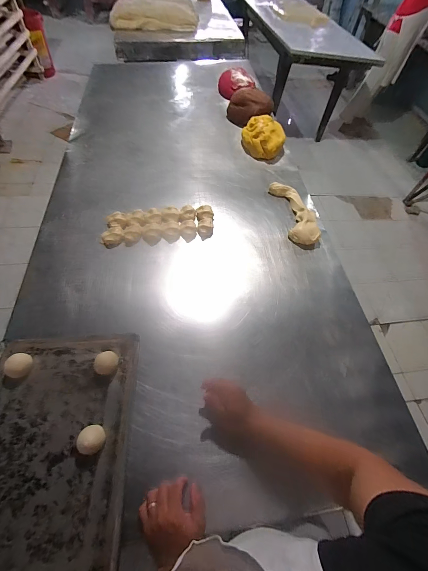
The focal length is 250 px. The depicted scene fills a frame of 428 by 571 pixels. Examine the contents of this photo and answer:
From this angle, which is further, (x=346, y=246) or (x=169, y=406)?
(x=346, y=246)

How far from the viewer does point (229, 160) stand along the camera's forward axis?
107.1cm

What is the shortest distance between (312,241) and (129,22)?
2.48m

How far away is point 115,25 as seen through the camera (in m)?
1.97

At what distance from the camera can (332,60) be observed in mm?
2071

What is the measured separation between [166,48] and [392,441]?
2.70 meters

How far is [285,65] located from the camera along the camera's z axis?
2158 millimetres

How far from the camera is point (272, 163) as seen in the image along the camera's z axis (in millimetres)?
1084

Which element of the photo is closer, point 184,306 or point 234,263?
point 184,306

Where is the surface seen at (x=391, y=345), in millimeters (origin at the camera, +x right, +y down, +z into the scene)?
(1087, 367, 1553)

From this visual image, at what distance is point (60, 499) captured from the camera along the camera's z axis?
46.9cm

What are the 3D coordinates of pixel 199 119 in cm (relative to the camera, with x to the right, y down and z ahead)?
(-7.0, -82.6, 126.0)

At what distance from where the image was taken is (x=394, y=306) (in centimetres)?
173.2

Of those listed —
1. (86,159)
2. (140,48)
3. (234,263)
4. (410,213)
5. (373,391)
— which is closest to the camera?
(373,391)

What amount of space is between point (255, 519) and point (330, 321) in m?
0.48

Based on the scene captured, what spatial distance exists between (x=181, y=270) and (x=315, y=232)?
460 millimetres

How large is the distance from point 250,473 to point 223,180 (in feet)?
3.09

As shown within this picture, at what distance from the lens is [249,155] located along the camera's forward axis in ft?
3.65

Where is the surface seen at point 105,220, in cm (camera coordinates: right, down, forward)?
(-37.1, -22.1, 86.5)

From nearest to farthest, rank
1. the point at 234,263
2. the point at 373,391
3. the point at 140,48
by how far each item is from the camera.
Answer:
the point at 373,391 → the point at 234,263 → the point at 140,48

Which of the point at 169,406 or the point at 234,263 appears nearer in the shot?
the point at 169,406

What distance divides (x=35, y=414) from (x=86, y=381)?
0.11m

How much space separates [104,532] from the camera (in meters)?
0.44
